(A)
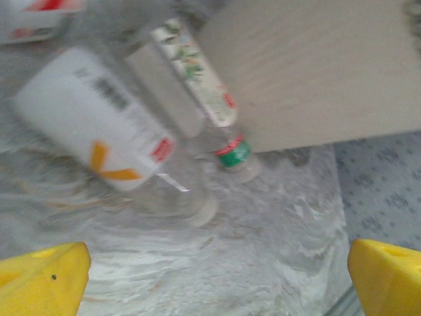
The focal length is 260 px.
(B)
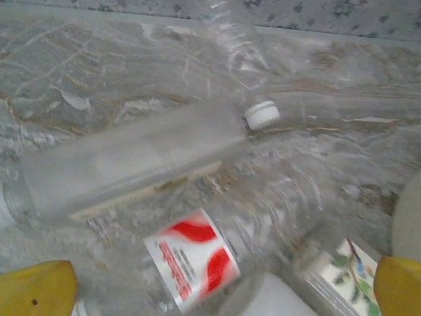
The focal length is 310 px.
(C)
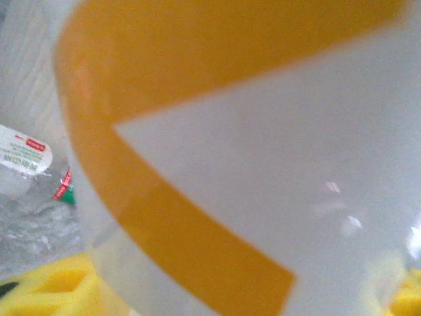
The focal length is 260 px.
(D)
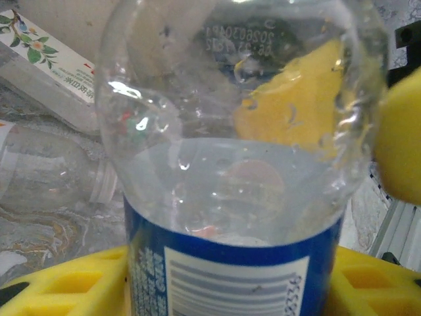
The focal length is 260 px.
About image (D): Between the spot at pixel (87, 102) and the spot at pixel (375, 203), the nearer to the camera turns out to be the spot at pixel (87, 102).
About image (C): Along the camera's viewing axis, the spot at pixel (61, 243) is 298 mm out.
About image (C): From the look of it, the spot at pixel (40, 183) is 312 mm from the camera.
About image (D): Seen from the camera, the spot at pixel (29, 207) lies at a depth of 232 mm.
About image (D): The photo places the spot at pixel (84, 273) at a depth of 70 mm.
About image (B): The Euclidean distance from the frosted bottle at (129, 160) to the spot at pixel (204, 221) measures 72 mm.
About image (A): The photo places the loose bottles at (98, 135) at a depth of 180 mm.
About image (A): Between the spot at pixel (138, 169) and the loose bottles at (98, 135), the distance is 37 mm.
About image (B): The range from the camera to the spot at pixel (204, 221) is 222 mm.
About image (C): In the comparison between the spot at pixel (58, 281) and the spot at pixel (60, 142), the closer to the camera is the spot at pixel (58, 281).
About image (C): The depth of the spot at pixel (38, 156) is 263 mm.
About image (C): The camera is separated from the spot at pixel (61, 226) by 307 mm.
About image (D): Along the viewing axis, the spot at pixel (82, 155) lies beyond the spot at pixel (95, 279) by 177 mm.
